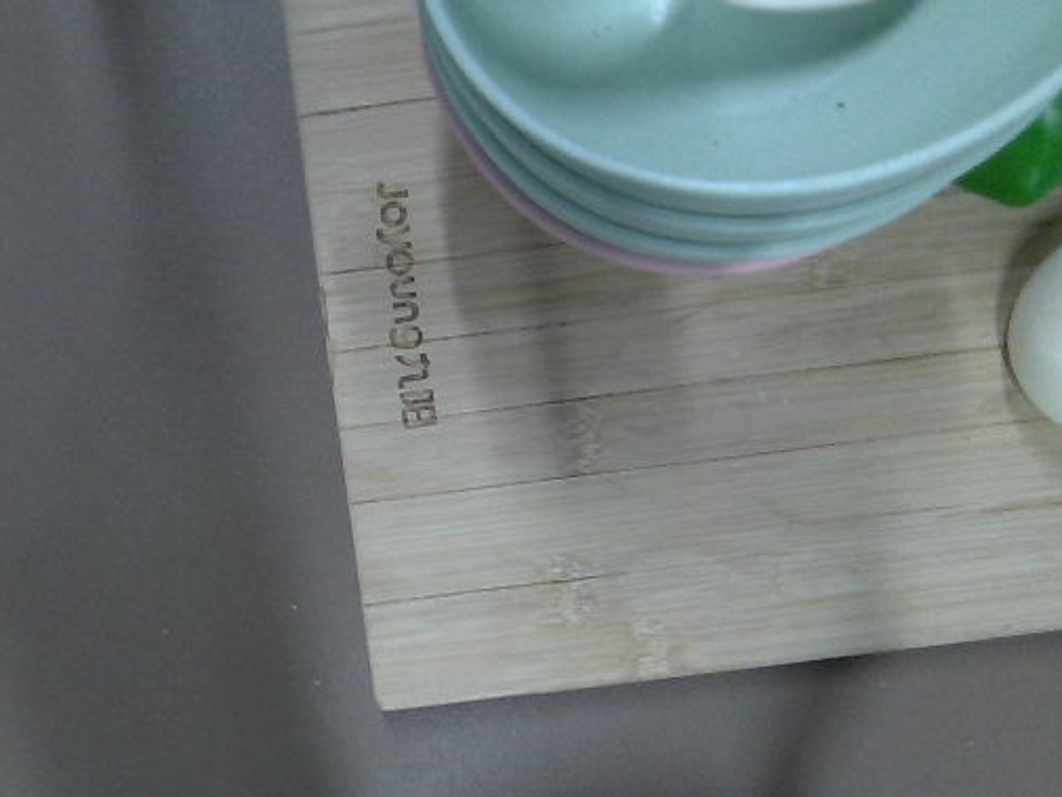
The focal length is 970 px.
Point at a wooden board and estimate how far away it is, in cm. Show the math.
Position in the image: (671, 478)
Edge pixels: (330, 356), (1028, 274)
Apparent span = sqrt((1028 - 330)^2 + (356 - 274)^2) = 703 px
Physical span ≈ 20.3 cm
Depth = focal length * physical span / apparent span = 970 * 20.3 / 703 = 28.0 cm
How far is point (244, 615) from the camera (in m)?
0.309
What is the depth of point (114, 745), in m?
0.314
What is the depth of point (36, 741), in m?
0.315
